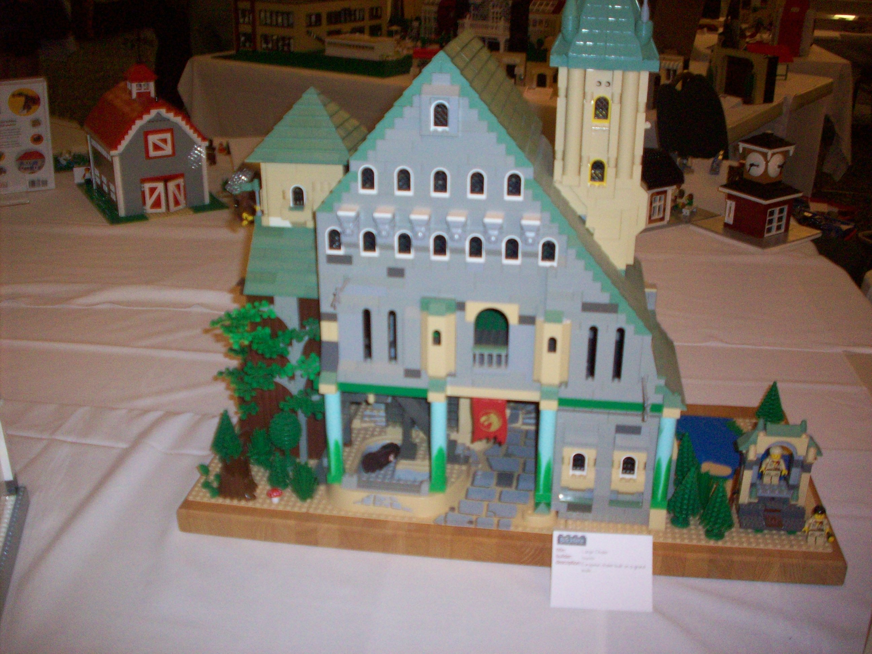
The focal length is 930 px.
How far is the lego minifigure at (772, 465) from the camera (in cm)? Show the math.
Edges: (774, 446), (774, 485)
Real size ≈ 3.8 cm
Size in the image = 485 - 446 = 39 px
Distance = focal length * real size / size in the image = 930 * 3.8 / 39 = 90.6 cm
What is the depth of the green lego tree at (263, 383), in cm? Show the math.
Edges: (260, 300), (251, 498)
Real size ≈ 20.2 cm
Size in the image = sqrt((260 - 251)^2 + (498 - 300)^2) = 198 px
Distance = focal length * real size / size in the image = 930 * 20.2 / 198 = 94.9 cm
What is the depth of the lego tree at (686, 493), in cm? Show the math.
Edges: (699, 471), (671, 523)
Real size ≈ 5.7 cm
Size in the image = sqrt((699 - 671)^2 + (523 - 471)^2) = 59 px
Distance = focal length * real size / size in the image = 930 * 5.7 / 59 = 89.8 cm
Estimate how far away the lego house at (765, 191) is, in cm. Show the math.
Edges: (760, 133), (760, 238)
Real size ≈ 20.9 cm
Size in the image = 238 - 133 = 105 px
Distance = focal length * real size / size in the image = 930 * 20.9 / 105 = 185.1 cm
